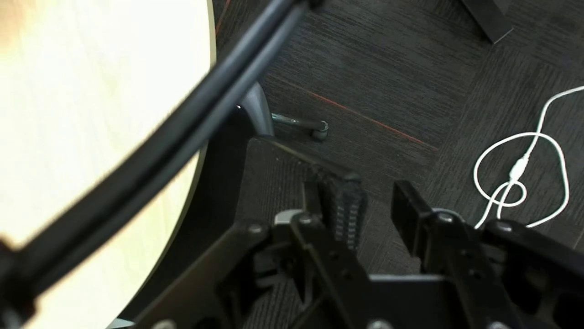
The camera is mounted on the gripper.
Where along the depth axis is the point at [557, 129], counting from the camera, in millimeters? 1067
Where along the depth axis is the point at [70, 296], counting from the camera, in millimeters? 397
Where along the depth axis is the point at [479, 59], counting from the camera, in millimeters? 1049
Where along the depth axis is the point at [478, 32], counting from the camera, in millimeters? 1040
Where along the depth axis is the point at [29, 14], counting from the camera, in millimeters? 350
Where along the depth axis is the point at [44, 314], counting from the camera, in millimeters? 402
